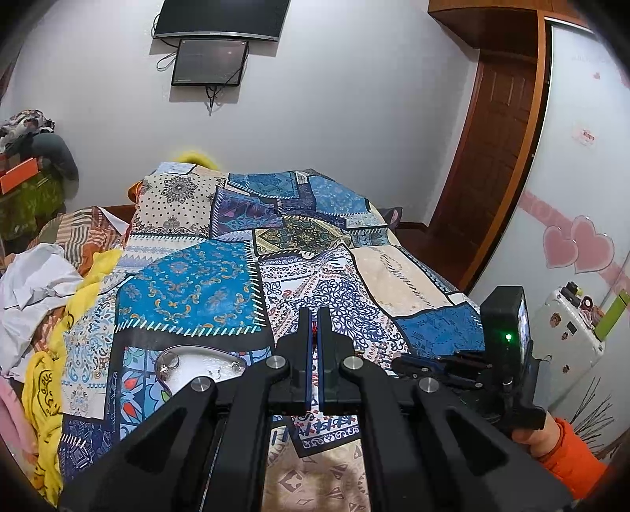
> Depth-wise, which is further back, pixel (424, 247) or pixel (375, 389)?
pixel (424, 247)
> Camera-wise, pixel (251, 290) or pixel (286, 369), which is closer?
pixel (286, 369)
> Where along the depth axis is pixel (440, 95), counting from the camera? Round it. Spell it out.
one hundred fifty-four centimetres
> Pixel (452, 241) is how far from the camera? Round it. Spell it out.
one hundred ninety-one centimetres
